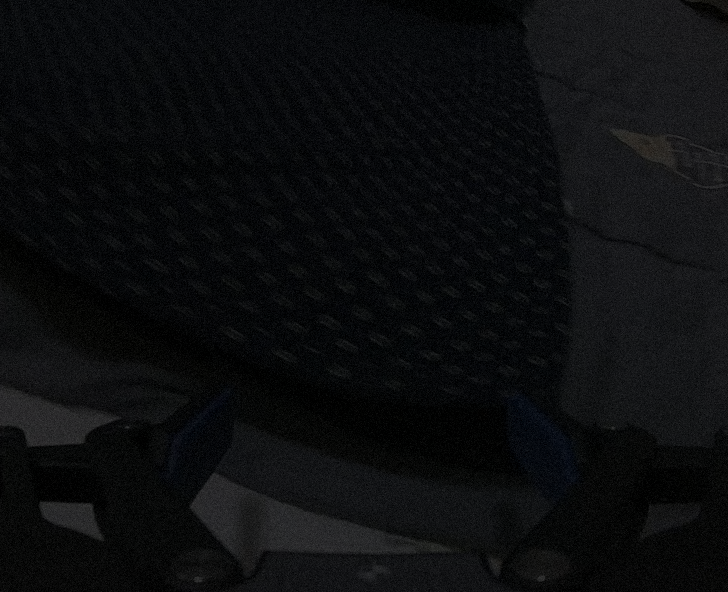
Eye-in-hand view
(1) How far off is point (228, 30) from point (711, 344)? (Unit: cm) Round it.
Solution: Around 34 cm, point to point.
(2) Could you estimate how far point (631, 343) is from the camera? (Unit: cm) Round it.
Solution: Somewhere near 23 cm.
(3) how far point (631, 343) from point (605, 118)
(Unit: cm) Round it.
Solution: My estimate is 22 cm.
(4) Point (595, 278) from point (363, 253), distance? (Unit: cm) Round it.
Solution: The distance is about 11 cm.
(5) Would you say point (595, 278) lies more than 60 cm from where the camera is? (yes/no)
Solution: no
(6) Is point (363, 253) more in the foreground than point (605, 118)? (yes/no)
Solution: yes
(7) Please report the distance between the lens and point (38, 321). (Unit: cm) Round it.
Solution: I'd say 20 cm.
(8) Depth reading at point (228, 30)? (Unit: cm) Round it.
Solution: It's roughly 35 cm from the lens.
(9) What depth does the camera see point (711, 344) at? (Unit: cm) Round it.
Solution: 23 cm.
